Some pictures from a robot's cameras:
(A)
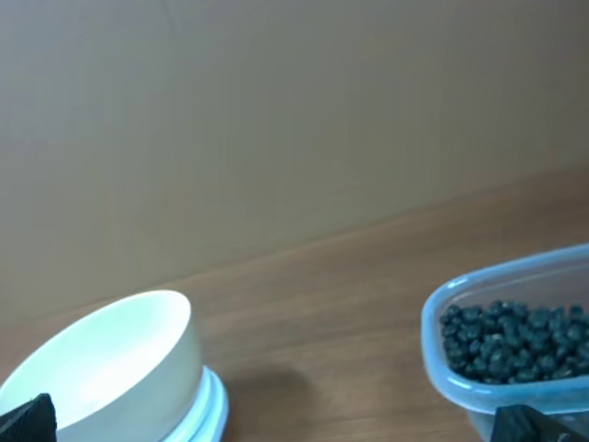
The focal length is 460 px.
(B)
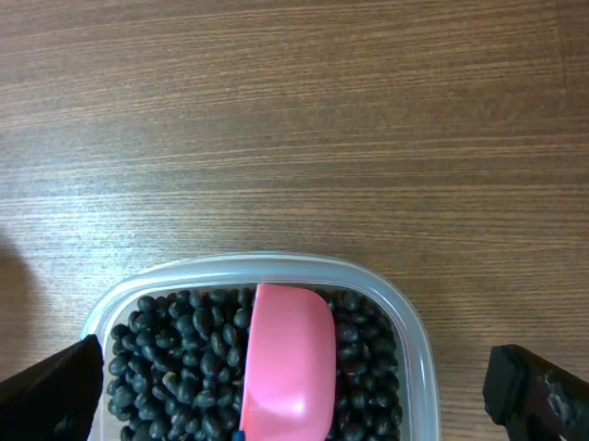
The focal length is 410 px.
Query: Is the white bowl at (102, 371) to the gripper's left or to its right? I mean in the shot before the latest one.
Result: Left.
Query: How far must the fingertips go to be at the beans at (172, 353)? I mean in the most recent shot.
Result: 12.0cm.
